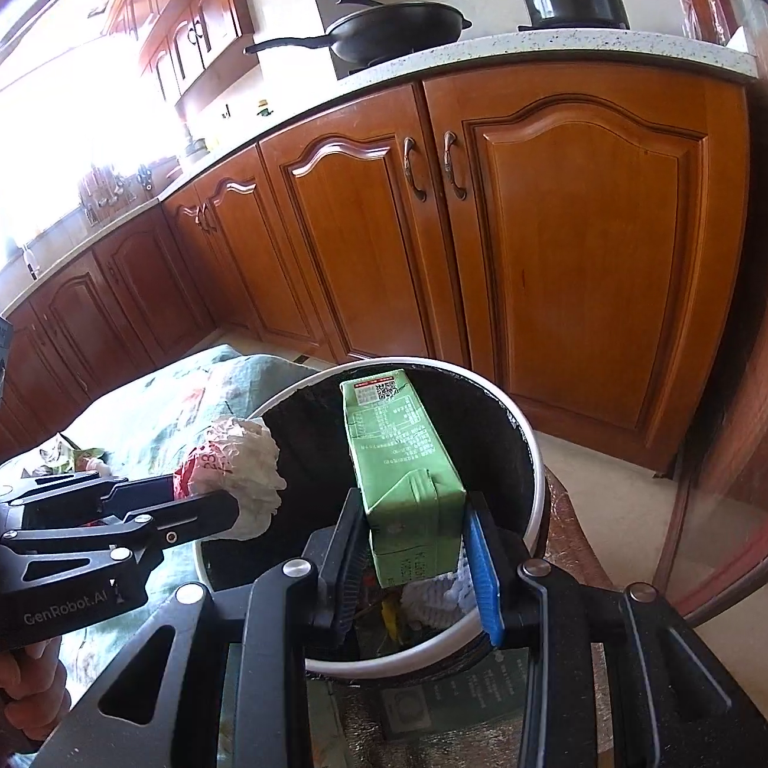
I'd like the distance from the camera to the green carton.
Answer:
The camera is 11.4 cm from the green carton.
What's the minimum gripper opening that fits around the green carton?
Answer:
3.2 cm wide.
